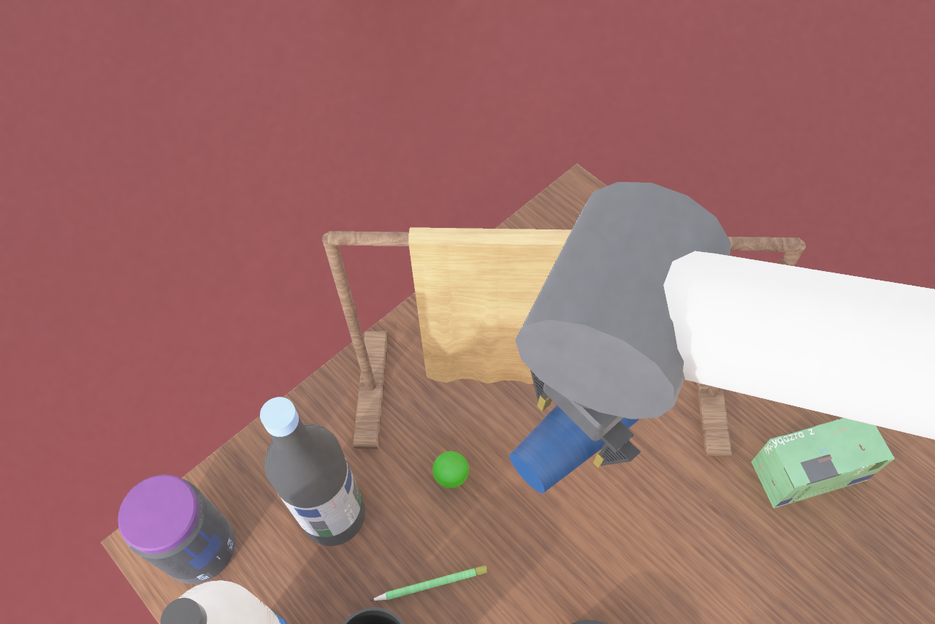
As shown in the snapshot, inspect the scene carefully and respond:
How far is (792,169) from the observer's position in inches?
90.26

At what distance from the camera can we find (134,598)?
173.6 cm

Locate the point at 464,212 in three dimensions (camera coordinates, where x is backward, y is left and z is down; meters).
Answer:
(-2.235, 0.007, -0.273)

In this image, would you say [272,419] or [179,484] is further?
[179,484]

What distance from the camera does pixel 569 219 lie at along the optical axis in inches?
45.97

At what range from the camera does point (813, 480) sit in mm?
890

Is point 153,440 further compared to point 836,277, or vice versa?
point 153,440

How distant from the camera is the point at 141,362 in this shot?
2.019 metres

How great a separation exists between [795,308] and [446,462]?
0.571 m

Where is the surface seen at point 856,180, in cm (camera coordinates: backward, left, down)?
(-226.9, -108.7, -36.7)

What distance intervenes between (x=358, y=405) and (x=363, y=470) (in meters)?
0.082

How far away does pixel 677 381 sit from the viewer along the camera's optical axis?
1.554 ft

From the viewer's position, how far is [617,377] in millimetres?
489

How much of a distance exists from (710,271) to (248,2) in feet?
8.461

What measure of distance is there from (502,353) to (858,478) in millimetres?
443

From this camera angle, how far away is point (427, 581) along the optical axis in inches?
35.81
